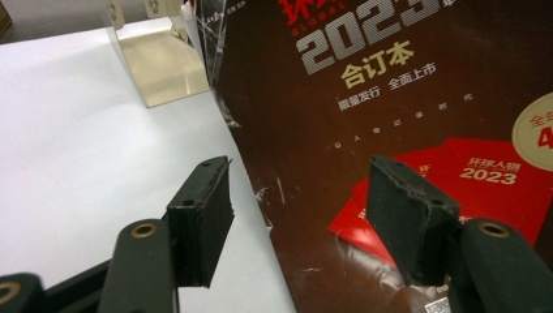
1. Estimate the distance from the camera to point x=449, y=51. Measure in inches. Digits only.
6.5
2. For this image, determine the depth of the magazine at x=393, y=118. Measure in inches. Digits only.
7.0
3. What distance separates point x=114, y=76 from the camera (inches)? Digits only.
11.9
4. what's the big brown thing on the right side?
A glossy printed magazine
5. I'd like the distance from the camera to point x=24, y=72. Measure in inches. Digits only.
11.4
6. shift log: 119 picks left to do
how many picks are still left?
There are 119 picks left to do.
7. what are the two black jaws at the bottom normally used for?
Gripping and holding objects
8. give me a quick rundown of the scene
Two black gripper jaws reach in from the bottom of the view, open, with nothing held between them. On the right is a dark brown glossy magazine with Chinese text, a large 2023 and red printed artwork. A plain white surface fills the left, with a cream bent plate standing near the top.
